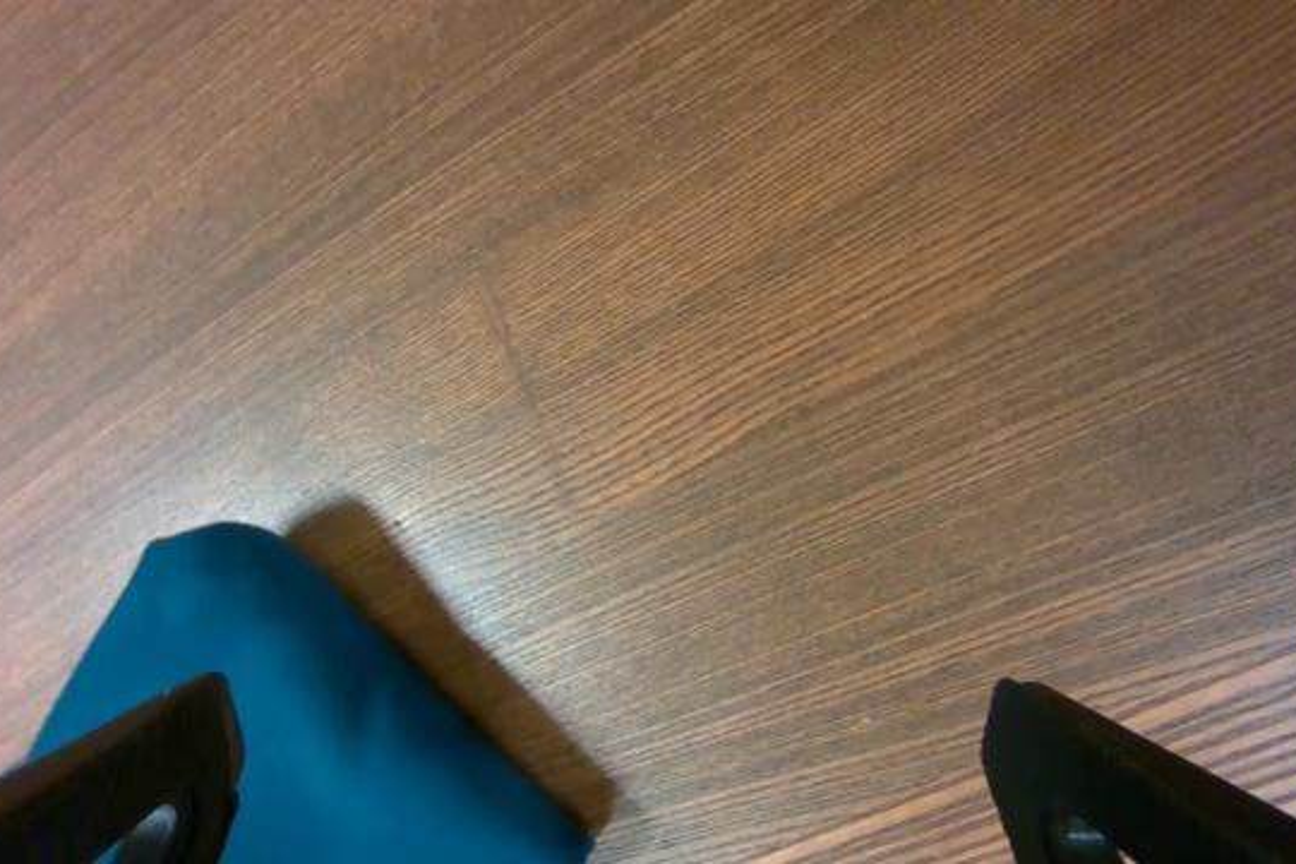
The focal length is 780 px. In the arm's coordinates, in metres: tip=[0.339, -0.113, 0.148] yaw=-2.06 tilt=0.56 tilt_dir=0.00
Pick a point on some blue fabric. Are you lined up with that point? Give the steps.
Blue fabric: at (378, 781)
Spot straight below the gripper: (774, 570)
Offset right in the picture ~ -0.123 m
Offset up in the picture ~ -0.070 m
Picture right, in the arm's axes = (cos(yaw), sin(yaw)) = (cos(-2.06), sin(-2.06)) = (-0.470, -0.883)
Picture up, in the arm's axes = (-sin(yaw), cos(yaw)) = (0.883, -0.470)
Move = offset right * picture right + offset up * picture up = -0.123 * (-0.470, -0.883) + (-0.070) * (0.883, -0.470) = (-0.004, 0.142) m
New position = tip + move = (0.339, -0.113) + (-0.004, 0.142) = (0.335, 0.029) m
Length of the move = sqrt((-0.004)**2 + 0.142**2) = 0.142 m
Lined up (within 0.02 m)? 0.142 >= 0.02, so no
